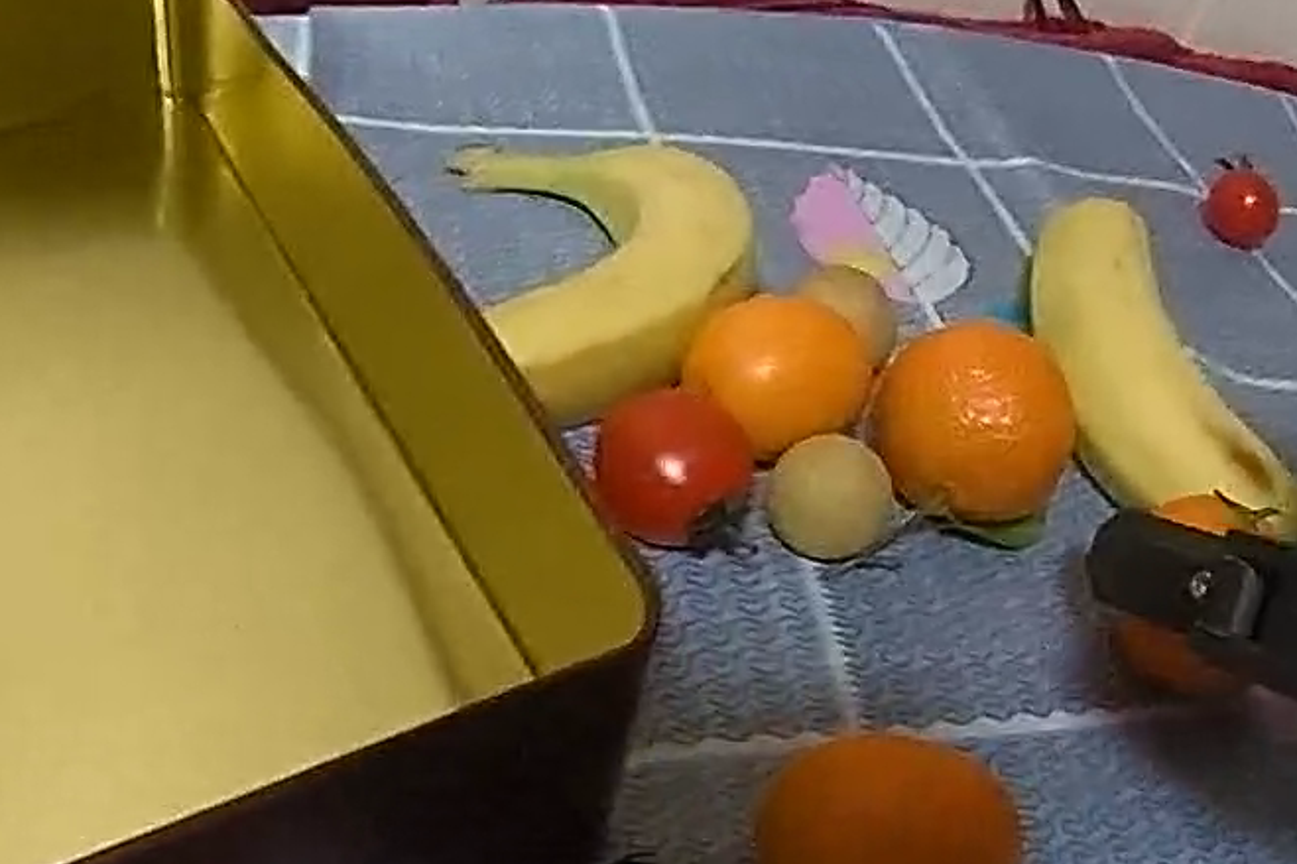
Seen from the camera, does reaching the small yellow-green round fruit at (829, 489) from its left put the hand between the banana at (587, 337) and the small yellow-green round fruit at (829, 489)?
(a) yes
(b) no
a

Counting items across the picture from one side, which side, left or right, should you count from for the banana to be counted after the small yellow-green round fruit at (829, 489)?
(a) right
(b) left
a

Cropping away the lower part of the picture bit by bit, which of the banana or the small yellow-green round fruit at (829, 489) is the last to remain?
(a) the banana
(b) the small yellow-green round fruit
a

